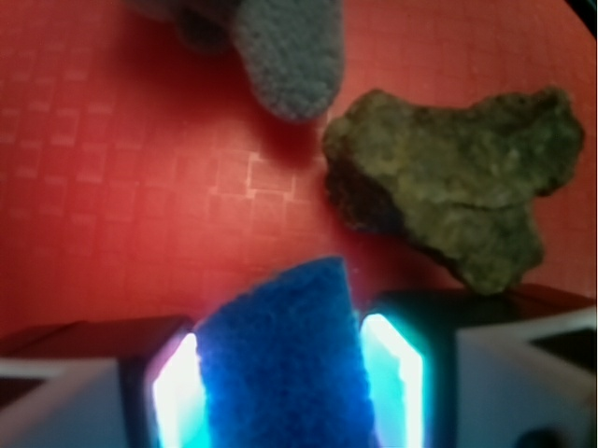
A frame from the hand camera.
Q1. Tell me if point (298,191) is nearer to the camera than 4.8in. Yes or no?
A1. Yes

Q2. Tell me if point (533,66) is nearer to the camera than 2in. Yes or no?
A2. No

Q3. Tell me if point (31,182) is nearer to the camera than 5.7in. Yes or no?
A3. Yes

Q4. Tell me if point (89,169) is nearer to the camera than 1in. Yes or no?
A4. No

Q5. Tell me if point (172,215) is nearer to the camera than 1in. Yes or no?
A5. No

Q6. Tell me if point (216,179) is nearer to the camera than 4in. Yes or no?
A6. Yes

